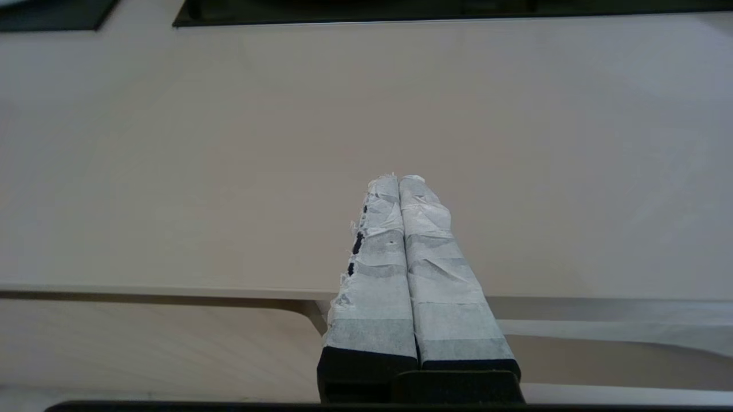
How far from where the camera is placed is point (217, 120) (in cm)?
31.1

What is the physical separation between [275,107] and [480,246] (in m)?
0.203

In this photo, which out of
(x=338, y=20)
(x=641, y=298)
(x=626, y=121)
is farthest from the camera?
(x=338, y=20)

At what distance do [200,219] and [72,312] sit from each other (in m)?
0.100

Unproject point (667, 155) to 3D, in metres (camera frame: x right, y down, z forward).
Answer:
(0.216, -0.040, 0.265)

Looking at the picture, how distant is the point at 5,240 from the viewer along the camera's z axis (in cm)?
25.2

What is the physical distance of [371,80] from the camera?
32.9cm

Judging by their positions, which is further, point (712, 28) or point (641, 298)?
point (712, 28)

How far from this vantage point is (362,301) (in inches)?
3.23

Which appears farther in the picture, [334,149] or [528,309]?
[334,149]

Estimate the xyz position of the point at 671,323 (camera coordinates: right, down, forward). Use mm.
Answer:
(177, 65, 215)

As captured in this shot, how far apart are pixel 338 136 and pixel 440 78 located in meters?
0.108

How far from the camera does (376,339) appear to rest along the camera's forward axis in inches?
2.95

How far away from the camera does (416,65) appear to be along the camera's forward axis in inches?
13.23

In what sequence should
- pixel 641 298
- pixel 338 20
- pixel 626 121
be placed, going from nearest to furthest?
pixel 641 298
pixel 626 121
pixel 338 20

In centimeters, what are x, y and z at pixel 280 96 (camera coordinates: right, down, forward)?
(-7.6, -10.0, 32.4)

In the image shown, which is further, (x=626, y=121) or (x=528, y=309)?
(x=626, y=121)

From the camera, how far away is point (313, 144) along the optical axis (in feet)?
0.952

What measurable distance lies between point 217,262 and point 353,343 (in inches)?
7.34

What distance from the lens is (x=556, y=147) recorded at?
276 millimetres

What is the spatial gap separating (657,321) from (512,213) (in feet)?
0.334

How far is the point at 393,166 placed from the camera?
27.3cm

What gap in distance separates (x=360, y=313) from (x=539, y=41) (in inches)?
14.18
